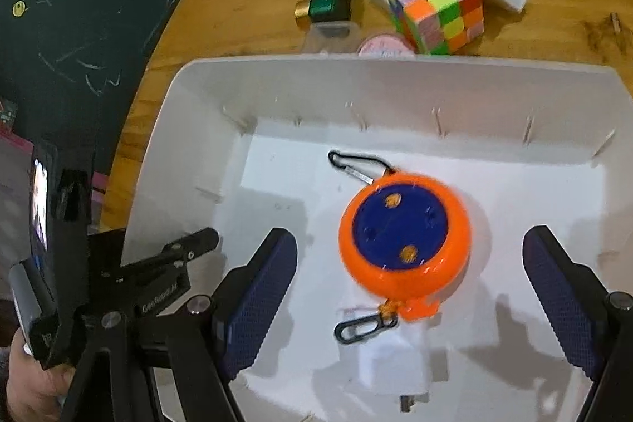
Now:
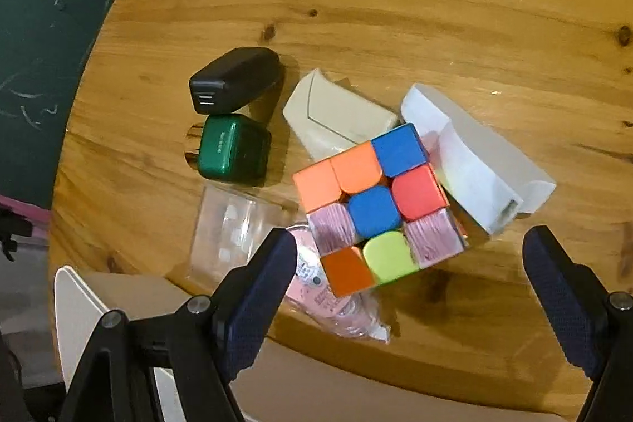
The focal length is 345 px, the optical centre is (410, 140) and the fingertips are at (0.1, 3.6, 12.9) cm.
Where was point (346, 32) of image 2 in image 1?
out of view
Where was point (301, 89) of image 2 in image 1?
out of view
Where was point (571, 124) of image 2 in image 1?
out of view
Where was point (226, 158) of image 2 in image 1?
[332, 3]
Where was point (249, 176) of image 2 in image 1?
[343, 16]
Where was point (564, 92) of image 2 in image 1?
out of view
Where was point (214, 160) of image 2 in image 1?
[323, 5]
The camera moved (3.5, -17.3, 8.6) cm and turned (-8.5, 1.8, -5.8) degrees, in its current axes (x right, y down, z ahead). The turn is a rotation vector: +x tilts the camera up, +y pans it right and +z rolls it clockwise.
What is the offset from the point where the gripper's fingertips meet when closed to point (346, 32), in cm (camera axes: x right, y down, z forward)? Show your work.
Match in image 1: out of view, so can't triangulate
Estimated depth ≈ 21.4 cm
Right of the camera ≈ -4.2 cm
Down from the camera ≈ -7.0 cm
From the fingertips = (right, down, depth) − fingertips = (-4.2, -7.0, 21.4) − (0.1, 3.6, 12.9) = (-4.3, -10.6, 8.5) cm
Between the fingers? no
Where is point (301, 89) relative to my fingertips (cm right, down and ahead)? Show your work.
Match in image 1: out of view, so can't triangulate
Estimated depth ≈ 17.9 cm
Right of the camera ≈ -5.9 cm
Down from the camera ≈ -2.7 cm
From the fingertips = (right, down, depth) − fingertips = (-5.9, -2.7, 17.9) − (0.1, 3.6, 12.9) = (-6.0, -6.3, 5.0) cm
Between the fingers? no
